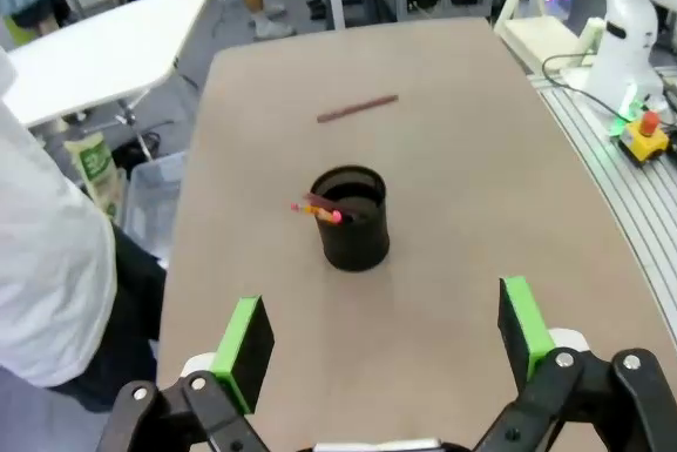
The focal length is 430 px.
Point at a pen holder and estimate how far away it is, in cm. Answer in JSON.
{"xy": [356, 243], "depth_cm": 44.7}
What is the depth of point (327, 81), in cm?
75.2
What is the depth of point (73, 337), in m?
0.508
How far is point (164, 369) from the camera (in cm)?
41.5
